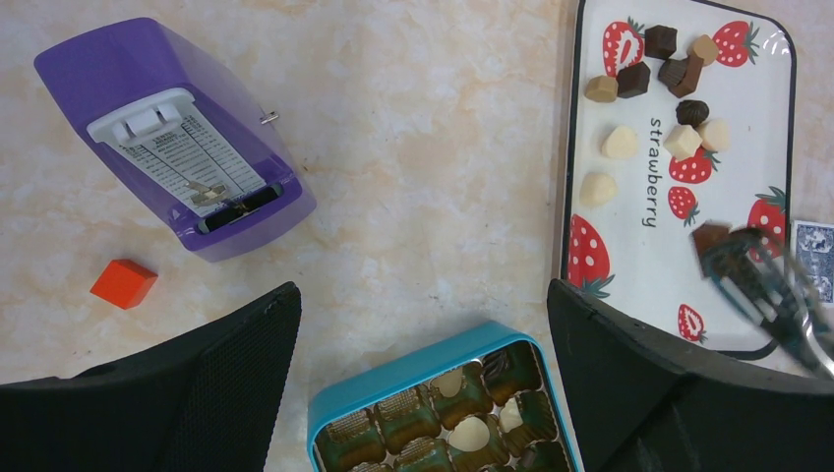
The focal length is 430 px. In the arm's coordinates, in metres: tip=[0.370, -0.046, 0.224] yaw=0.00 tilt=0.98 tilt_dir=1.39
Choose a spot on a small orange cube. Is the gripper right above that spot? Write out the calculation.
Small orange cube: at (126, 280)
Going straight down, the gripper lands at: (360, 280)
Offset right in the picture ≈ -0.159 m
Offset up in the picture ≈ 0.000 m
Picture right, in the arm's axes = (cos(yaw), sin(yaw)) = (cos(0.00), sin(0.00)) = (1.000, 0.000)
Picture up, in the arm's axes = (-sin(yaw), cos(yaw)) = (0.000, 1.000)
Move = offset right * picture right + offset up * picture up = -0.159 * (1.000, 0.000) + 0.000 * (0.000, 1.000) = (-0.159, 0.000) m
Target = tip + move = (0.370, -0.046) + (-0.159, 0.000) = (0.211, -0.046) m
Length of the move = sqrt((-0.159)^2 + 0.000^2) = 0.159 m
Lined up (within 0.02 m)? 0.159 >= 0.02, so no
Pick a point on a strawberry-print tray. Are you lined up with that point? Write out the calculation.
Strawberry-print tray: at (629, 261)
Going straight down, the gripper lands at: (360, 280)
Offset right in the picture ≈ 0.257 m
Offset up in the picture ≈ 0.018 m
Picture right, in the arm's axes = (cos(yaw), sin(yaw)) = (cos(0.00), sin(0.00)) = (1.000, 0.000)
Picture up, in the arm's axes = (-sin(yaw), cos(yaw)) = (0.000, 1.000)
Move = offset right * picture right + offset up * picture up = 0.257 * (1.000, 0.000) + 0.018 * (0.000, 1.000) = (0.257, 0.018) m
Target = tip + move = (0.370, -0.046) + (0.257, 0.018) = (0.627, -0.028) m
Length of the move = sqrt(0.257^2 + 0.018^2) = 0.258 m
Lined up (within 0.02 m)? 0.258 >= 0.02, so no
